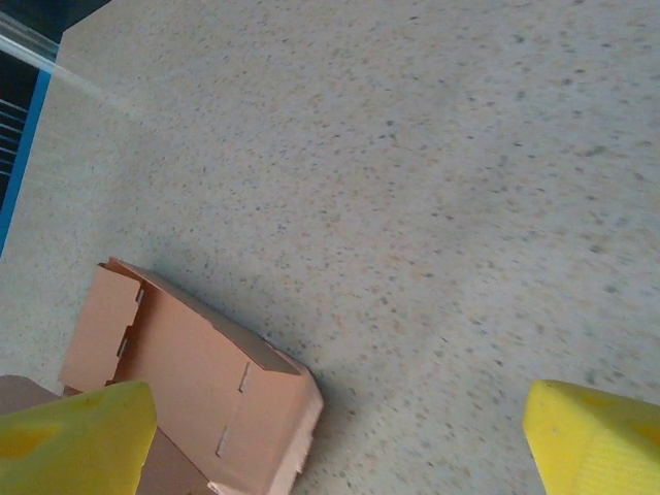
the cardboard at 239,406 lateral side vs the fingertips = Left
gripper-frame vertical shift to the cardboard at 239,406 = Down: 0.134m
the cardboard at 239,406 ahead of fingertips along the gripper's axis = 0.121m
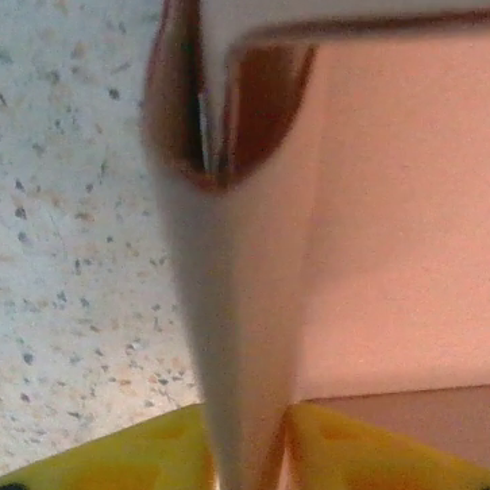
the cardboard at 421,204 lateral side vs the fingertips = Right
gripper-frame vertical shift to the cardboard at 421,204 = Up: 0.033m
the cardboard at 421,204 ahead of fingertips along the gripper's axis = 0.025m
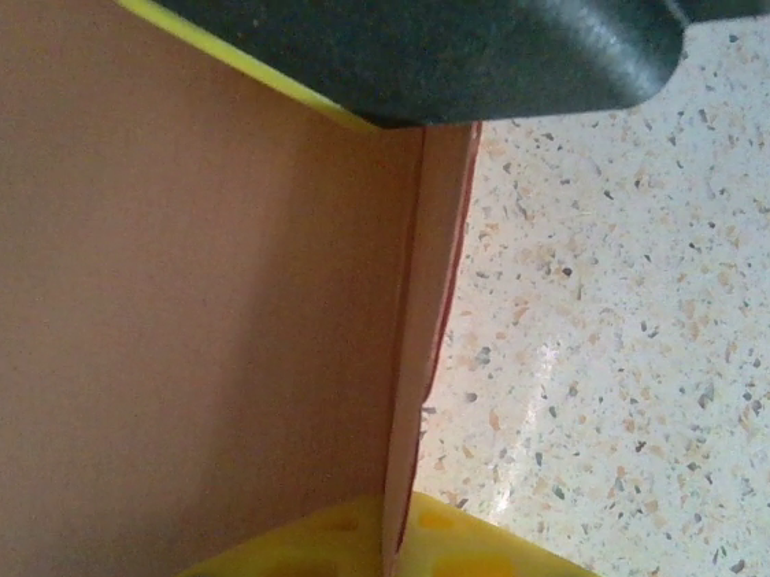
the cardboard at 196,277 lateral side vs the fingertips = Left
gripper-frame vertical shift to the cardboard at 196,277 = Up: 0.038m
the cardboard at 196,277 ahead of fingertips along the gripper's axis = 0.019m
